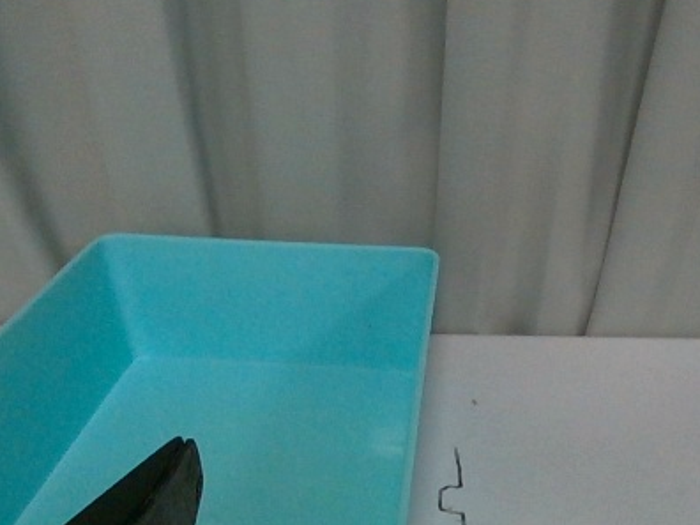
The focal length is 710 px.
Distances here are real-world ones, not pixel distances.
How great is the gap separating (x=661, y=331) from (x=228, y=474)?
0.349m

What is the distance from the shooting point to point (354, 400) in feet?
1.625

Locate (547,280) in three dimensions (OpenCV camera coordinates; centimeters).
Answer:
(14.9, 1.4, 52.4)

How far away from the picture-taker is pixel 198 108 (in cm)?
48.3

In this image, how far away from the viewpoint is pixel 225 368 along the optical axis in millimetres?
534

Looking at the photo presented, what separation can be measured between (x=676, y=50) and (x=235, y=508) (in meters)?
0.377

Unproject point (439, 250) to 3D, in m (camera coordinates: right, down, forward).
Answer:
(0.066, -0.009, 0.516)

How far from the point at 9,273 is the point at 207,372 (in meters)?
0.176

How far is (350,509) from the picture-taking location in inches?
16.13

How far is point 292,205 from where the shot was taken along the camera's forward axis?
51.3 centimetres

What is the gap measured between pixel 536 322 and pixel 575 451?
0.127m

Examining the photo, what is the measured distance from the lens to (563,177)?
0.473 meters

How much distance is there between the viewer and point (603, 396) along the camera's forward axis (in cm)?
49.4

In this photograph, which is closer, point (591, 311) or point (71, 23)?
point (71, 23)

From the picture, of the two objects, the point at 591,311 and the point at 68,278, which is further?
the point at 591,311

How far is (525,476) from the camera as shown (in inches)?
16.94
